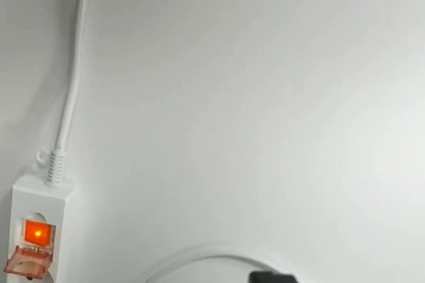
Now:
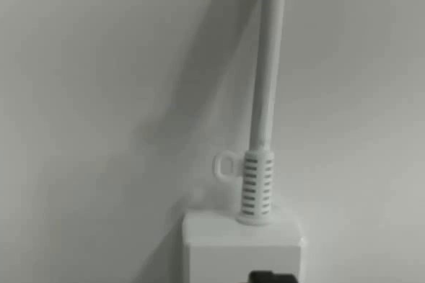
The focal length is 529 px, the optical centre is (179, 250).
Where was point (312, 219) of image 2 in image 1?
[90, 192]
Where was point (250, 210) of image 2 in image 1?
[50, 179]
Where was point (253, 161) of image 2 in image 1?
[54, 155]
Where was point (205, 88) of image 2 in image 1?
[42, 113]
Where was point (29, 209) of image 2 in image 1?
out of view
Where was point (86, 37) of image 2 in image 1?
out of view
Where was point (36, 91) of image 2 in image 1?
out of view
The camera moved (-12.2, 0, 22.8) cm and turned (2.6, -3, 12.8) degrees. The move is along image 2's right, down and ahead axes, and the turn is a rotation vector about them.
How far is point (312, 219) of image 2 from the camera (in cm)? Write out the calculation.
Match in image 1: (90, 192)
Lens distortion: small
With the camera's turn undone = (90, 192) rotated by (-2.6, 3, -12.8) degrees = (110, 234)
Disparity in x = 110 − 312 = -202 px
Pixels from centre = 110 − 179 = -69 px
Depth = (focal length × move right − pixels from centre × move ahead) / disparity = (529 × (-12.2) − (-69) × 22.8) / (-202) = (-6453.8 − (-1573.2)) / (-202) = -4880.6 / (-202) = 24.2 cm
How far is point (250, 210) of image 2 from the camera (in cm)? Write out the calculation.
Match in image 1: (50, 179)
Lens distortion: small
With the camera's turn undone = (50, 179) rotated by (-2.6, 3, -12.8) degrees = (70, 231)
Disparity in x = 70 − 250 = -180 px
Pixels from centre = 70 − 179 = -109 px
Depth = (focal length × move right − pixels from centre × move ahead) / disparity = (529 × (-12.2) − (-109) × 22.8) / (-180) = (-6453.8 − (-2485.2)) / (-180) = -3968.6 / (-180) = 22.0 cm
